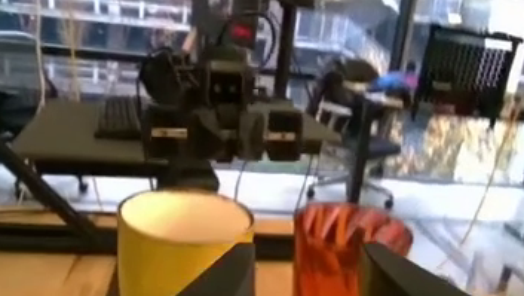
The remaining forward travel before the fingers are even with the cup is 8.0 inches.
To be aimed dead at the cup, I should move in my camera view down.
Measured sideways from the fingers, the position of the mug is 2.6 inches left.
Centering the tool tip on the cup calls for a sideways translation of 1.8 inches right.
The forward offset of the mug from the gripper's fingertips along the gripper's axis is 6.4 inches.
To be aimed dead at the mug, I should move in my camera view down.
